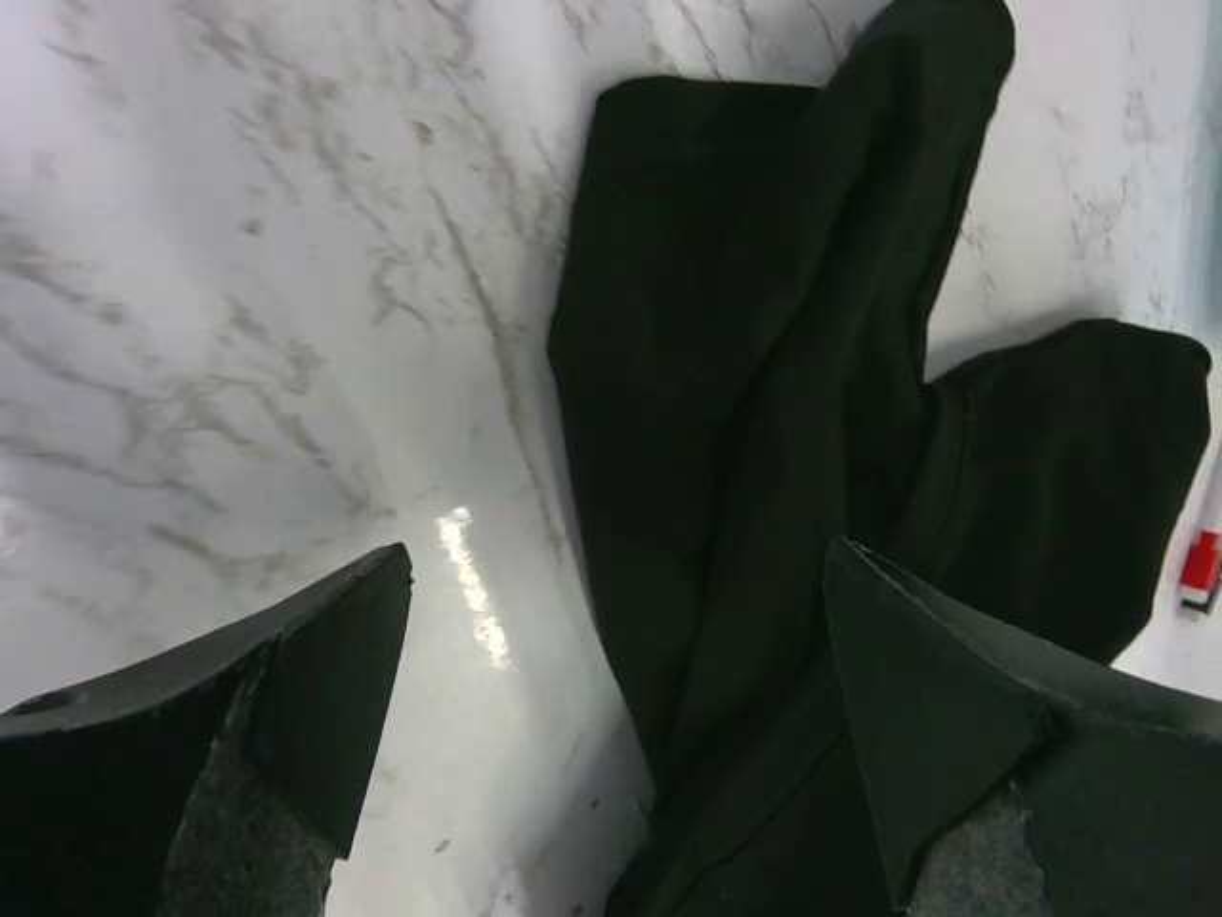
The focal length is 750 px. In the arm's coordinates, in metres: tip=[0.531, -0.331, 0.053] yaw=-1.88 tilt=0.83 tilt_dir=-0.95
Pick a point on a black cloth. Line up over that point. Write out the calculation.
Black cloth: at (760, 239)
Spot straight below the gripper: (532, 510)
Offset right in the image: about 0.049 m
Offset up in the image: about 0.062 m
Image right, in the arm's axes = (cos(yaw), sin(yaw)) = (cos(-1.88), sin(-1.88)) = (-0.304, -0.953)
Image up, in the arm's axes = (-sin(yaw), cos(yaw)) = (0.953, -0.304)
Move = offset right * image right + offset up * image up = 0.049 * (-0.304, -0.953) + 0.062 * (0.953, -0.304) = (0.044, -0.066) m
Target = tip + move = (0.531, -0.331) + (0.044, -0.066) = (0.575, -0.397) m
Length of the move = sqrt(0.044^2 + (-0.066)^2) = 0.079 m
Lined up before moving (within 0.02 m)? 0.079 >= 0.02, so no
